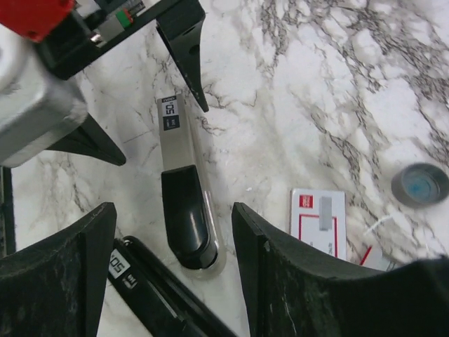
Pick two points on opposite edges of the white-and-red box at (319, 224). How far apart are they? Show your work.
Actual size ≈ 3.9 cm
Edge pixels: (290, 224), (345, 224)
Apparent size = 345 - 290 = 55 px
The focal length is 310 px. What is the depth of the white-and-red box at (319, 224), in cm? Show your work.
Depth = focal length · actual size / apparent size = 310 · 3.9 / 55 = 22.0 cm
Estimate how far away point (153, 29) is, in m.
0.335
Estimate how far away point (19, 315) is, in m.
0.062
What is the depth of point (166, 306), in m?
0.192
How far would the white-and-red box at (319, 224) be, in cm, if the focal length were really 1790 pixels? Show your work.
Depth = focal length · actual size / apparent size = 1790 · 3.9 / 55 = 126.9 cm
